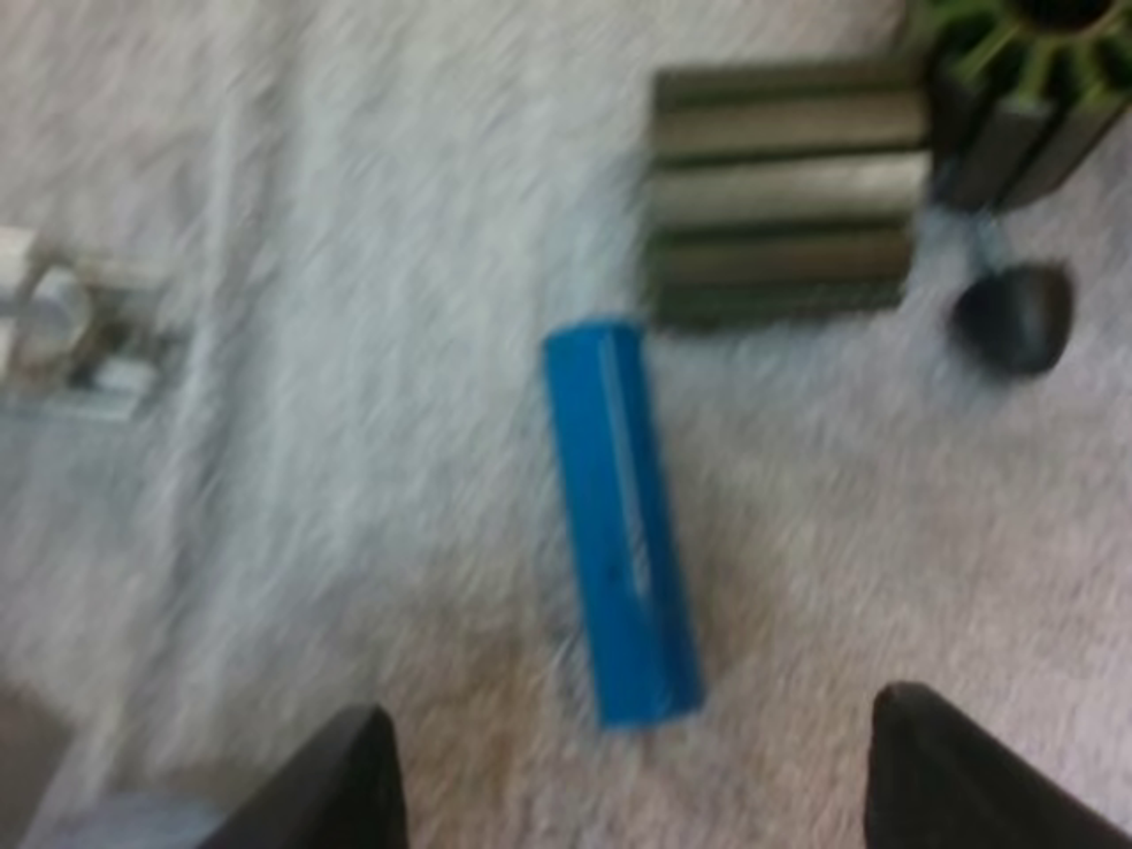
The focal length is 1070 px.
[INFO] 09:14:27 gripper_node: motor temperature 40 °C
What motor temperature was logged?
40 °C

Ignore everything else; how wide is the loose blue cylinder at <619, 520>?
Around 0.016 m

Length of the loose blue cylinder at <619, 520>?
Around 0.066 m

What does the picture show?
A blurry close view of a blue stick-like object on a pale fuzzy surface, with dark ribbed metallic-looking parts nearby and dark gripper fingers at the bottom edge.

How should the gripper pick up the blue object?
Grip it across its narrow sides.

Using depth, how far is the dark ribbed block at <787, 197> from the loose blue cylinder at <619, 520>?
Around 0.056 m

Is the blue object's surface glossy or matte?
Glossy

